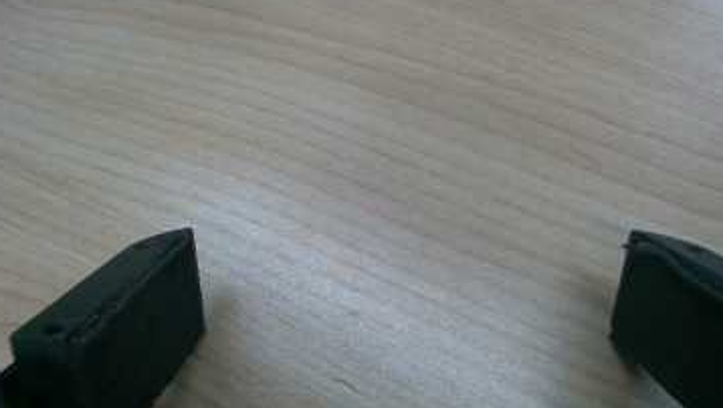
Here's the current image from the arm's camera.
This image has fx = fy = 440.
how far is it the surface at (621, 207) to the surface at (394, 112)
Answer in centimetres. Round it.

About 6 cm, straight-line.

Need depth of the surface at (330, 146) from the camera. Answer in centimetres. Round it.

Approximately 12 cm.

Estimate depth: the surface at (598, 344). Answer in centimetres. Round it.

That's 9 cm.

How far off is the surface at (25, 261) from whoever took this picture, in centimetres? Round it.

Around 11 cm.

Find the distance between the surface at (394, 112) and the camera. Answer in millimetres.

Its depth is about 125 mm.

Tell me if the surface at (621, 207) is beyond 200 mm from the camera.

nope

